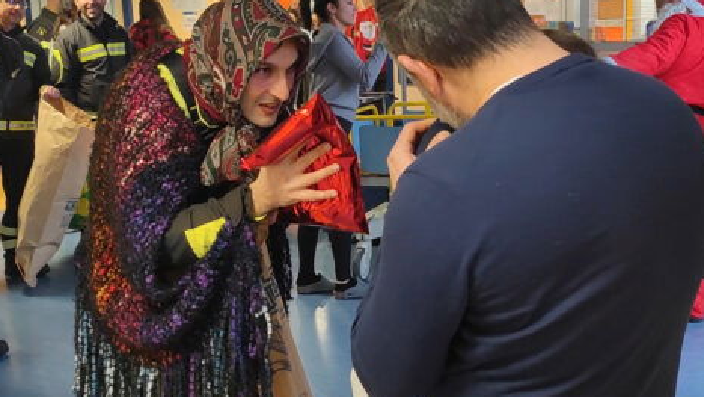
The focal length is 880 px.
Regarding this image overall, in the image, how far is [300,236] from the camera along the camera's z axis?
14.8 ft

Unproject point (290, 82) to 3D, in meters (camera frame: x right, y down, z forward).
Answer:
(-0.12, -0.22, 1.64)

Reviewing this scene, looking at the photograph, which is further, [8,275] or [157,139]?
[8,275]

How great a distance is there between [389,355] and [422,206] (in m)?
0.20

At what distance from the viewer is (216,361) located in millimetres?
1524

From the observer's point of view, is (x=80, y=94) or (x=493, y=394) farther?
(x=80, y=94)

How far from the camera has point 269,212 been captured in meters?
1.53

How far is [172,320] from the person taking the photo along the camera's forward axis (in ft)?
4.92

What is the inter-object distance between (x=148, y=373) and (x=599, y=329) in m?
0.87

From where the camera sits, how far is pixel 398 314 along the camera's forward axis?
1.03m

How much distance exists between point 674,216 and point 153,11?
4352 millimetres

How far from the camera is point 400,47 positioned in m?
1.13

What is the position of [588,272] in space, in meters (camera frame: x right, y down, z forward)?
(0.27, 0.08, 0.99)

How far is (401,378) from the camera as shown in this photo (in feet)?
3.52

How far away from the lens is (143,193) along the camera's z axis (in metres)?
1.50

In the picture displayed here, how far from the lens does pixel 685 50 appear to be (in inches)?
158

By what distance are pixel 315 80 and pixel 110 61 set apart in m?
1.32

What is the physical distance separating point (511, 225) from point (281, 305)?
866 millimetres

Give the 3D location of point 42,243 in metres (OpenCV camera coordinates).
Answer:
(-1.59, 0.23, 4.62)

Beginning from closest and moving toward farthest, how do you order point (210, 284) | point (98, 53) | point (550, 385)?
point (550, 385) → point (210, 284) → point (98, 53)

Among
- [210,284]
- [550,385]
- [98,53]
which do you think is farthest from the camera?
[98,53]

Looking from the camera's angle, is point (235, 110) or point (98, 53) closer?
point (235, 110)

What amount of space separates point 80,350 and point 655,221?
1.11 metres
